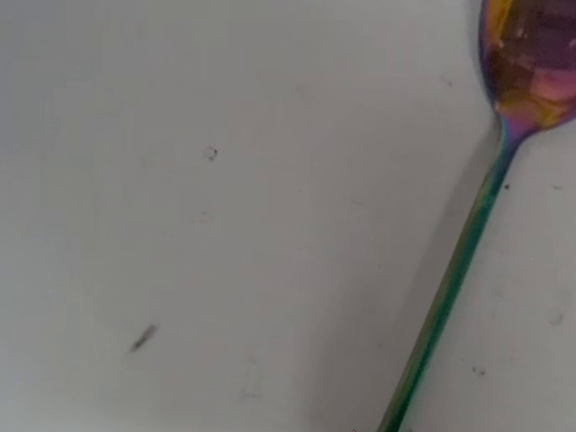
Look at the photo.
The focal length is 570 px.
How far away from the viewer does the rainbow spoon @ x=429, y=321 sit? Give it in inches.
5.3 inches

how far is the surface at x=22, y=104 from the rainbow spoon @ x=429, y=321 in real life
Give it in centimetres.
12.0 centimetres

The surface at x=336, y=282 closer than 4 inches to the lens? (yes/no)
No

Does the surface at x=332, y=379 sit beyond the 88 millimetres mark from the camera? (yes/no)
Yes

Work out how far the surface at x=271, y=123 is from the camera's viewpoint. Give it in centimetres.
15.1 centimetres

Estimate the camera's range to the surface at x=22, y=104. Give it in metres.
0.166 metres

